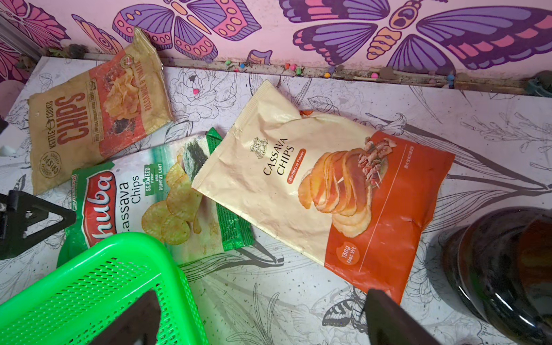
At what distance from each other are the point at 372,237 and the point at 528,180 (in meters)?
0.202

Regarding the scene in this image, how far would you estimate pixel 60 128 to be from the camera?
406 mm

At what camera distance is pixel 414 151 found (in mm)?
299

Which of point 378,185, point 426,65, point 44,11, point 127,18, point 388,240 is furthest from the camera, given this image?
point 44,11

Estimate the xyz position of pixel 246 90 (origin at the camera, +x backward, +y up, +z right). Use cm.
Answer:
(-39.7, 13.2, -5.2)

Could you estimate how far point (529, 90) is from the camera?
0.340 metres

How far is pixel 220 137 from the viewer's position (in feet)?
1.221

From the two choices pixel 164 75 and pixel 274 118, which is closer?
pixel 274 118

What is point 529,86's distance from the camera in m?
0.340

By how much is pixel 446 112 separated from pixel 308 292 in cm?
29.8

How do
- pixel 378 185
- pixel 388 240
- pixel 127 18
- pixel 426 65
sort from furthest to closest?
pixel 127 18, pixel 426 65, pixel 378 185, pixel 388 240

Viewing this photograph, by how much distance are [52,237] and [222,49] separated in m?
0.425

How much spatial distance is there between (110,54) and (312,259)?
1.914ft

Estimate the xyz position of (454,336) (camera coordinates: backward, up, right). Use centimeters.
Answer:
(-26.0, -16.7, 19.3)

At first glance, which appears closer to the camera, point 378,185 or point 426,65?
point 378,185

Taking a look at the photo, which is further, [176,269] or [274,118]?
[274,118]

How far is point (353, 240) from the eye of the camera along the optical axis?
288 millimetres

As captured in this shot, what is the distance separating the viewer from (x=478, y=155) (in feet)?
1.031

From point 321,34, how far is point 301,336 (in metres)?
0.390

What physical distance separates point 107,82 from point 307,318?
0.521 meters

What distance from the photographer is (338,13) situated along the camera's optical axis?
0.323 meters

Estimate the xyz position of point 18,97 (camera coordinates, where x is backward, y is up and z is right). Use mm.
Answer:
(-482, 157, -579)

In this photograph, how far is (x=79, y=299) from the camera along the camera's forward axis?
27.2 cm
